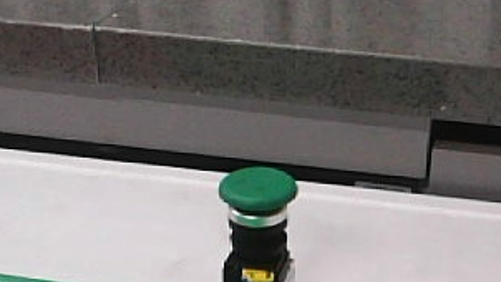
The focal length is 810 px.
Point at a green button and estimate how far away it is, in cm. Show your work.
Location: (257, 189)
Edge pixels: (219, 190), (296, 190)
Span in the image = 296 − 219 = 77 px
True span ≈ 3.6 cm
Depth = focal length × true span / span in the image = 810 × 3.6 / 77 = 37.9 cm
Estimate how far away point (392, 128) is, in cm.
54.6
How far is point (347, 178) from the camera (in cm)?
57.0
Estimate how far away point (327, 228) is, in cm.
50.9
